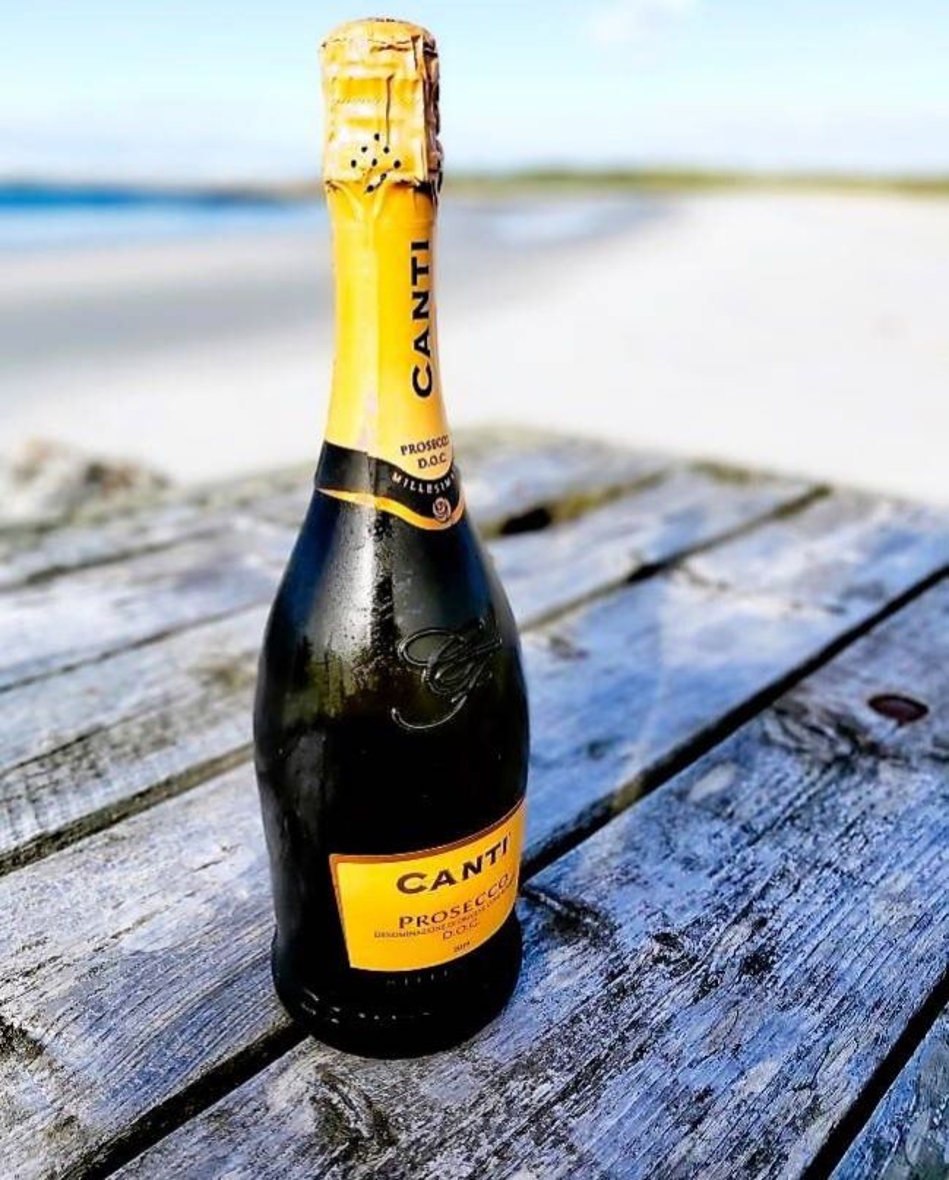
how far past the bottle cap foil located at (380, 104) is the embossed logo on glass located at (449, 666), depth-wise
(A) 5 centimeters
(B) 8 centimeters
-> B
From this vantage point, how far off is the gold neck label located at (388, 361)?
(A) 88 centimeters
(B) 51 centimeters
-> B
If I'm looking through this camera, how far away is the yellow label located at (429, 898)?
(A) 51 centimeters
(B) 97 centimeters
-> A
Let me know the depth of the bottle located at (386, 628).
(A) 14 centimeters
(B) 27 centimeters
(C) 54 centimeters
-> C
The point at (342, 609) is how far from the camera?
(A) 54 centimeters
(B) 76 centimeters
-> A
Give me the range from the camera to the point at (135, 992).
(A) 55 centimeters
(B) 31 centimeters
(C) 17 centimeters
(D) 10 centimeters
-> A
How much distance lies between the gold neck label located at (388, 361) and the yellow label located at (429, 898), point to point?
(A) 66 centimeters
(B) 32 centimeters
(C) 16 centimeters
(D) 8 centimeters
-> C
